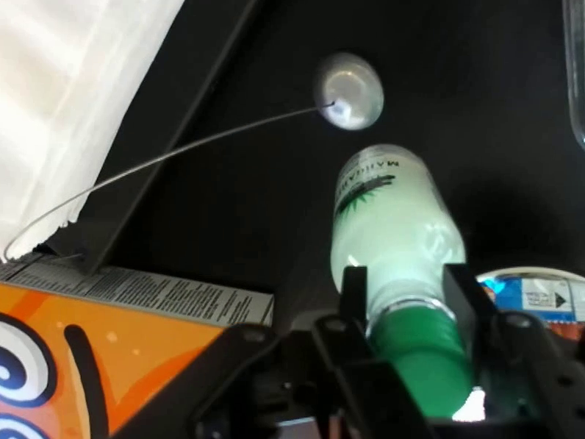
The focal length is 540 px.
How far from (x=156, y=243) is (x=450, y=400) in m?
0.265

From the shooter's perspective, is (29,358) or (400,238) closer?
(400,238)

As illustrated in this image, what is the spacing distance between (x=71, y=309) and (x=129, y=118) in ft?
0.401

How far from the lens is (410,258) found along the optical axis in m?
0.170

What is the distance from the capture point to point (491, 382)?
0.132m

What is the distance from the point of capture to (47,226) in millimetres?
279

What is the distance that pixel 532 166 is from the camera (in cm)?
29.2

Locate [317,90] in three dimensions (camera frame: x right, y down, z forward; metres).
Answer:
(0.013, -0.067, 0.282)

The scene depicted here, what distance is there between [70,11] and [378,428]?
0.669 ft

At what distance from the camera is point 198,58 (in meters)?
0.270

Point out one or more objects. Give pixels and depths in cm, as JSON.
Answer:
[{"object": "shiny dome", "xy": [350, 90], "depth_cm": 27.4}, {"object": "green cap", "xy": [421, 354], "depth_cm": 12.9}]

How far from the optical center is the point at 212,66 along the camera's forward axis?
27.1 centimetres

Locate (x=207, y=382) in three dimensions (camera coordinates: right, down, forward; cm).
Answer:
(-1.6, 3.1, 10.3)

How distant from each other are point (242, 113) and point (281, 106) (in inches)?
0.91

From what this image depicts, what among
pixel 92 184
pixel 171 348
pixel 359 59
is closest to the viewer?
pixel 359 59

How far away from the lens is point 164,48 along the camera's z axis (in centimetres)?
27.1

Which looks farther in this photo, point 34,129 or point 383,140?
point 383,140

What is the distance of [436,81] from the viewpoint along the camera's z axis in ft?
0.933
